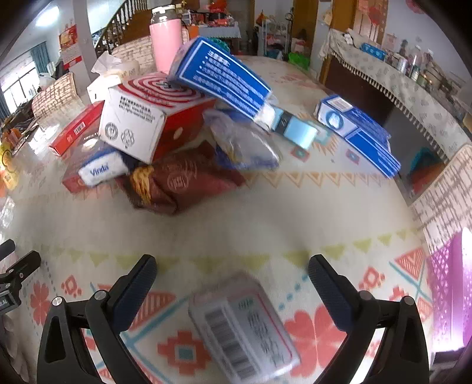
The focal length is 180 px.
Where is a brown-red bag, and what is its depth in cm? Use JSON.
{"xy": [183, 180], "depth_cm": 11.5}
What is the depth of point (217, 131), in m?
0.091
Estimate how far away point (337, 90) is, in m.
1.059
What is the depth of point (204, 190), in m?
0.123
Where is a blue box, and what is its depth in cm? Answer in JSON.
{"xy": [221, 80], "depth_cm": 9.4}
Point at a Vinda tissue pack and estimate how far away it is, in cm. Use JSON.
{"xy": [102, 168], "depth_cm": 11.0}
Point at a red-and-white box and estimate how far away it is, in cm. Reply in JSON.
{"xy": [147, 118], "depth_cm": 8.9}
